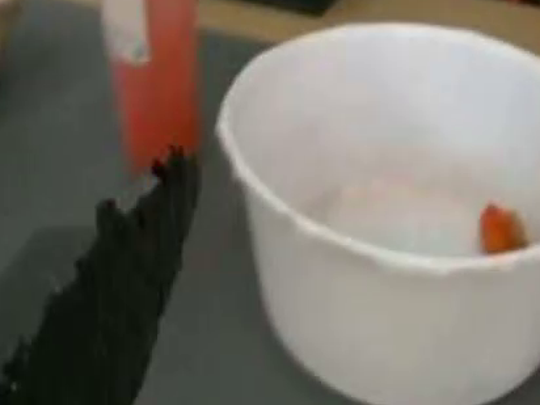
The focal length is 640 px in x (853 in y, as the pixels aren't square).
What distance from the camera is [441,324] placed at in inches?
11.17

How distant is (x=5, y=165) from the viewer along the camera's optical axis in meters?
0.527

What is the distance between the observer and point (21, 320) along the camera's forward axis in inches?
3.33

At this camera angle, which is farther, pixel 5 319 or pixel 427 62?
pixel 427 62

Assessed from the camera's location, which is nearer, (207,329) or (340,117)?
(207,329)

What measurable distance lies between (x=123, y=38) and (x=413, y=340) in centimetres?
28.0

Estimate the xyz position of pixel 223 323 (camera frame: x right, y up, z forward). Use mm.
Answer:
(-25, -54, 396)

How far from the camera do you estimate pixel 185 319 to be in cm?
39.9

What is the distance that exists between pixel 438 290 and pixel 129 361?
0.193m

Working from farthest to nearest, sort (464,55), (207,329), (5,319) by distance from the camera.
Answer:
1. (464,55)
2. (207,329)
3. (5,319)

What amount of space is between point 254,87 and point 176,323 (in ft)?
0.383

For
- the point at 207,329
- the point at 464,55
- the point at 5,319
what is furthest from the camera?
the point at 464,55

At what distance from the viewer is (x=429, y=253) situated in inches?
16.65

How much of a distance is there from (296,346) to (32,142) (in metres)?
0.295

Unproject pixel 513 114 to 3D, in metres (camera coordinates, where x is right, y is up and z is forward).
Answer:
(0.172, 0.047, 0.430)

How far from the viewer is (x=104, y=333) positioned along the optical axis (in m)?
0.097

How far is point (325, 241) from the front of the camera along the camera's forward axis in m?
0.282

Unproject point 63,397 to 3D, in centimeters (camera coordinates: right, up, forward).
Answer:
(-2.5, -1.8, 8.7)

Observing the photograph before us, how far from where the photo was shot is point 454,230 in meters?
0.440

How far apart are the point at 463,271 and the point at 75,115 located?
40.8 cm

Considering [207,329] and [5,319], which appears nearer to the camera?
[5,319]

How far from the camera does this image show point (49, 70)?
25.42 inches

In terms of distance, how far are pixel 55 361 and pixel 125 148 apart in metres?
0.456
